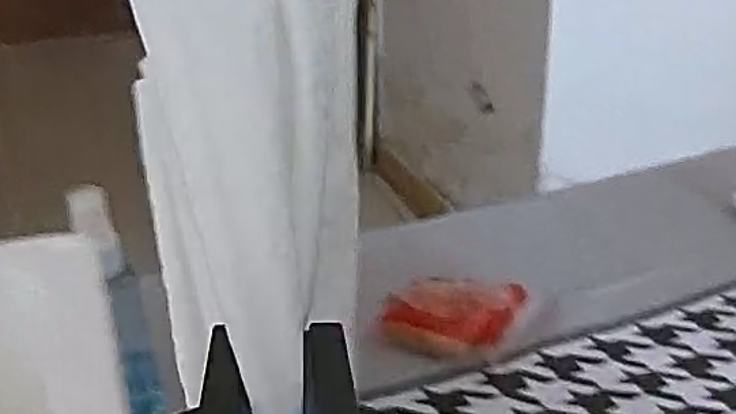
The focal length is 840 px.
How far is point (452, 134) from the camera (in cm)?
188.1
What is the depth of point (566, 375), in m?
0.422
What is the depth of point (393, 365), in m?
0.445
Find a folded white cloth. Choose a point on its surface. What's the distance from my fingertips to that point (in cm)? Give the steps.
Where the fingertips would meet: at (270, 349), depth ≈ 13.1 cm
Folded white cloth: at (248, 138), depth ≈ 13.5 cm
Ahead = object depth − fingertip depth = 13.5 − 13.1 = 0.4 cm
Right of the fingertips ≈ -0.4 cm
Down from the fingertips ≈ -3.4 cm
Distance = √(ahead² + right² + down²) = √(0.4² + (-0.4)² + (-3.4)²) = 3.4 cm
